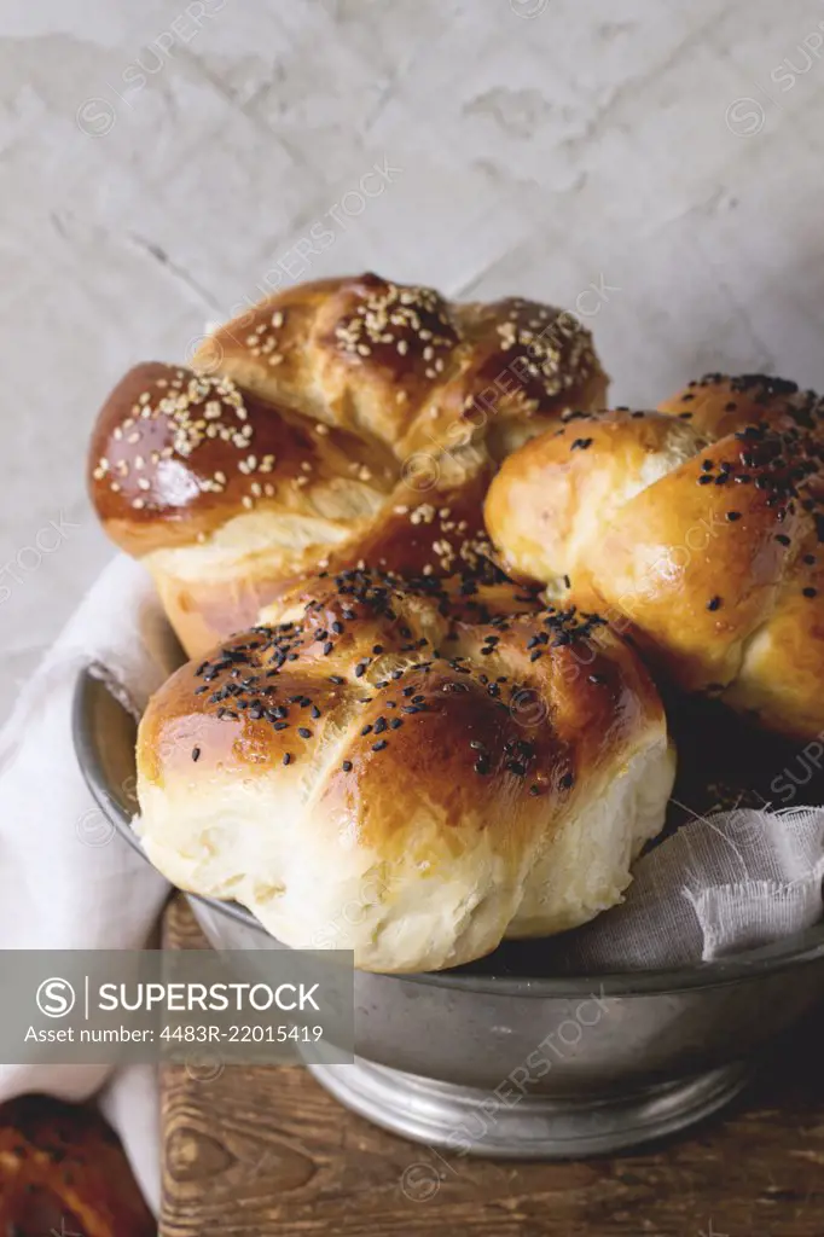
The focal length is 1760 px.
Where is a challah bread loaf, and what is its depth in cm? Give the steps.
Position in the image: (408, 768)
Edge pixels: (141, 783), (672, 761)
Apparent span = √((672 − 141)² + (783 − 761)²) = 531 px
Real span ≈ 11.6 cm
Distance from the camera = focal length × real span / apparent span = 1760 × 11.6 / 531 = 38.4 cm
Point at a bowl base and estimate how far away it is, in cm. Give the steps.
Position in the image: (523, 1114)
Edge pixels: (312, 1073), (731, 1098)
Apparent span = √((731 − 312)² + (1098 − 1073)²) = 420 px
Real span ≈ 10.3 cm
Distance from the camera = focal length × real span / apparent span = 1760 × 10.3 / 420 = 43.2 cm
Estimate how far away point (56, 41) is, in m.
0.545
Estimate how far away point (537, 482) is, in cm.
44.3
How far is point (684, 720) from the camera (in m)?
0.446
